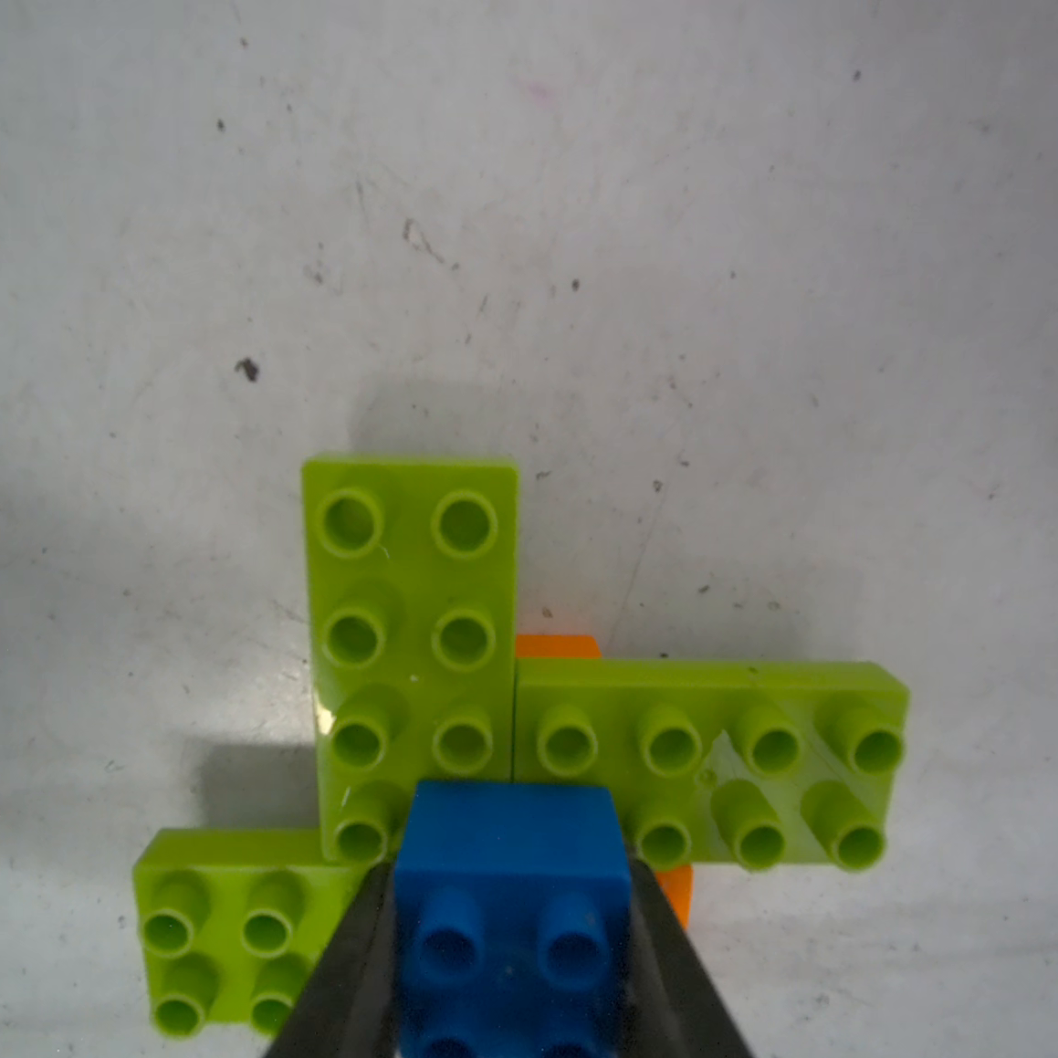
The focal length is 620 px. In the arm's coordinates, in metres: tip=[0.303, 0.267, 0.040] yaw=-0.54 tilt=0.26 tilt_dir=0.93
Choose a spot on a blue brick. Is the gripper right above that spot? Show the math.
Blue brick: pixel (510, 835)
Where the gripper would land: (520, 898)
Gap right in the image ≈ -0.003 m
Gap up in the image ≈ 0.016 m
Image right, in the arm's axes = (cos(yaw), sin(yaw)) = (cos(-0.54), sin(-0.54)) = (0.858, -0.514)
Image up, in the arm's axes = (-sin(yaw), cos(yaw)) = (0.514, 0.858)
Move = gap right · image right + gap up · image up = -0.003 · (0.858, -0.514) + 0.016 · (0.514, 0.858) = (0.006, 0.015) m
Goal = tip + move = (0.303, 0.267) + (0.006, 0.015) = (0.309, 0.282) m
Length of the move = √(0.006² + 0.015²) = 0.016 m
Lined up (within 0.02 m)? 0.016 < 0.02, so yes
